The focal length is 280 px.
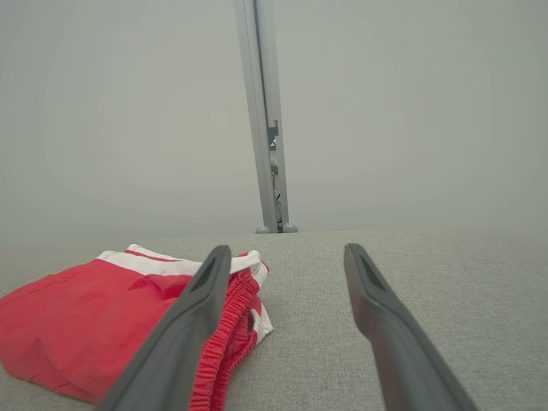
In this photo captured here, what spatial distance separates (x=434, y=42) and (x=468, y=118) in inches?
6.90

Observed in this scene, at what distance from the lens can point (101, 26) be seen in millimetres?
614

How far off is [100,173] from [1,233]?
418mm

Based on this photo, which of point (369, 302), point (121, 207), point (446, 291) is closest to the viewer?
point (369, 302)

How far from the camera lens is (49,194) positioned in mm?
774

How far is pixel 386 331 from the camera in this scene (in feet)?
0.223

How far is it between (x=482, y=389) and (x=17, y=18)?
0.976 meters

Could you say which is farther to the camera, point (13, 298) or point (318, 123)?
point (318, 123)

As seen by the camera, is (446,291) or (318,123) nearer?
(446,291)

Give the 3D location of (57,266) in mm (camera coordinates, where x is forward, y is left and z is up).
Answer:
(391, 303, -86)

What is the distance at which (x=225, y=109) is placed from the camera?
0.656 meters

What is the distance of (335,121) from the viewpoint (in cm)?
64.6

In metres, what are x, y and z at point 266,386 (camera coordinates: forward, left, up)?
(0.190, 0.006, -0.129)

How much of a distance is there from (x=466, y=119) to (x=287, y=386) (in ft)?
2.180

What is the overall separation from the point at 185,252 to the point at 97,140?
487 mm

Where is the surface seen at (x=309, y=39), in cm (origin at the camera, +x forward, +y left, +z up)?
(59.3, -7.2, 33.6)

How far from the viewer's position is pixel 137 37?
617 millimetres

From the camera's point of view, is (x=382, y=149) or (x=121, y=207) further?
(x=121, y=207)

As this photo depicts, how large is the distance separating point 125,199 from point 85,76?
294 millimetres

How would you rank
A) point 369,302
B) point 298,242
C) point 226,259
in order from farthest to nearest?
point 298,242 → point 226,259 → point 369,302

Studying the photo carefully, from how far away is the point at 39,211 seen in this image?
796 millimetres

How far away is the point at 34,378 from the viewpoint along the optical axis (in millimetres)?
202

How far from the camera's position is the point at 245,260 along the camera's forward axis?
0.677ft
